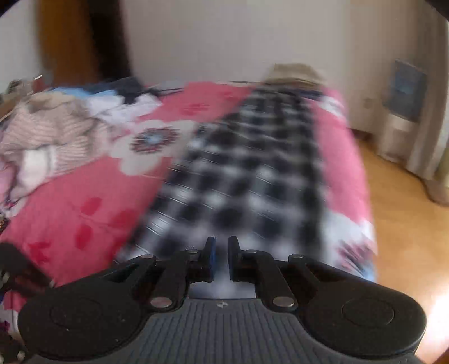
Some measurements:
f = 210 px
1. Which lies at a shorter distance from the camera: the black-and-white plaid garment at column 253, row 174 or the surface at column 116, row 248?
the surface at column 116, row 248
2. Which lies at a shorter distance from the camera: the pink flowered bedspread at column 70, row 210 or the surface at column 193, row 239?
the surface at column 193, row 239
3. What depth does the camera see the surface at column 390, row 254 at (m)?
about 0.718 m
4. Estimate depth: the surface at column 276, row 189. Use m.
about 0.311 m
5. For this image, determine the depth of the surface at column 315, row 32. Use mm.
about 1068 mm
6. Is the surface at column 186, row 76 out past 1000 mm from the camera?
yes
